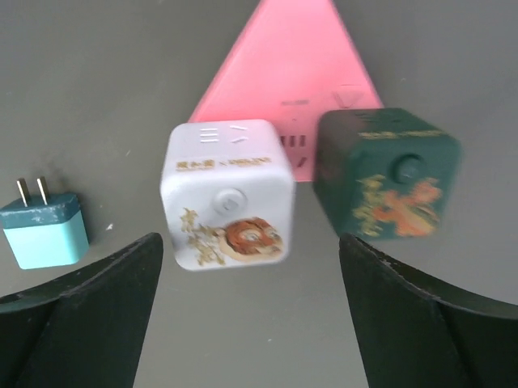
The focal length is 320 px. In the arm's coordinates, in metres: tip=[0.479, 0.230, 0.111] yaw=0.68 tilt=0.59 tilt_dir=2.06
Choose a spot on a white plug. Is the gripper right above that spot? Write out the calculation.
White plug: pixel (227, 185)
Spot straight below the gripper: (251, 239)
Offset right in the picture ≈ -0.011 m
Offset up in the picture ≈ 0.029 m
Picture right, in the arm's axes = (cos(yaw), sin(yaw)) = (cos(0.68), sin(0.68)) = (0.778, 0.629)
Picture up, in the arm's axes = (-sin(yaw), cos(yaw)) = (-0.629, 0.778)
Move = offset right · picture right + offset up · picture up = -0.011 · (0.778, 0.629) + 0.029 · (-0.629, 0.778) = (-0.027, 0.016) m
Goal = tip + move = (0.479, 0.230) + (-0.027, 0.016) = (0.452, 0.246) m
Length of the move = √((-0.027)² + 0.016²) = 0.031 m
Lined up (within 0.02 m)? 0.031 ≥ 0.02, so no
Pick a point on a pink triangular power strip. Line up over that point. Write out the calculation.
Pink triangular power strip: pixel (292, 68)
Spot straight below the gripper: (251, 239)
Offset right in the picture ≈ 0.026 m
Offset up in the picture ≈ 0.080 m
Picture right, in the arm's axes = (cos(yaw), sin(yaw)) = (cos(0.68), sin(0.68)) = (0.778, 0.629)
Picture up, in the arm's axes = (-sin(yaw), cos(yaw)) = (-0.629, 0.778)
Move = offset right · picture right + offset up · picture up = 0.026 · (0.778, 0.629) + 0.080 · (-0.629, 0.778) = (-0.030, 0.079) m
Goal = tip + move = (0.479, 0.230) + (-0.030, 0.079) = (0.449, 0.309) m
Length of the move = √((-0.030)² + 0.079²) = 0.085 m
Lined up already (within 0.02 m)? 0.085 ≥ 0.02, so no
